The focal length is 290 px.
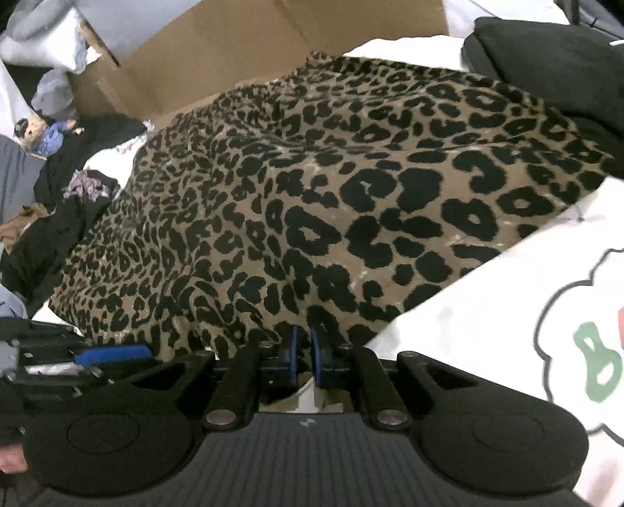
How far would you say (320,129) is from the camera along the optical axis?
10.11 inches

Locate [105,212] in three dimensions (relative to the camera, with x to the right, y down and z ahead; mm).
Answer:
(-348, -85, 401)

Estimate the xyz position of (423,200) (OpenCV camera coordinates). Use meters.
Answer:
(0.062, -0.033, 0.145)

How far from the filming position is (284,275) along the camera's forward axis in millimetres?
178

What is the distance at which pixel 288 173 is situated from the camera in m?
0.180

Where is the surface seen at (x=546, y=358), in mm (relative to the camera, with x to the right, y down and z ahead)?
(121, 49, 104)

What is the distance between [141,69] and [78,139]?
0.885 feet

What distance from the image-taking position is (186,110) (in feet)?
2.007

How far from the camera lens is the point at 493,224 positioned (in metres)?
0.136

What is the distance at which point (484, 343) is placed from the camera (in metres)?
0.123

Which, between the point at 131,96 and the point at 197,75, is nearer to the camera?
the point at 197,75

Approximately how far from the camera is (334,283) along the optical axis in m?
0.154

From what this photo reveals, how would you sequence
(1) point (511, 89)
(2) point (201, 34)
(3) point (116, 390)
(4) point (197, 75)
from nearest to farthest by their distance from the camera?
(3) point (116, 390), (1) point (511, 89), (2) point (201, 34), (4) point (197, 75)

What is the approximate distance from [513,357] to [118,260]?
38.1 cm

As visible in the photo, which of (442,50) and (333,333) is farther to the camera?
(442,50)

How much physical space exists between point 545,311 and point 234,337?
190 millimetres

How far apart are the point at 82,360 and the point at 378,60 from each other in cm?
39.5

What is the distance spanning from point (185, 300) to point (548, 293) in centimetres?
24.4

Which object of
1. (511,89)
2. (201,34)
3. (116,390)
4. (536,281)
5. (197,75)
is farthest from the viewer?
(197,75)

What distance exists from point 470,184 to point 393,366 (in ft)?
0.362

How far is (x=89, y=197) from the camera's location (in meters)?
0.420

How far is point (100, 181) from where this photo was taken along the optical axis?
0.475m

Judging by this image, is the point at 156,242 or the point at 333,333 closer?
the point at 333,333
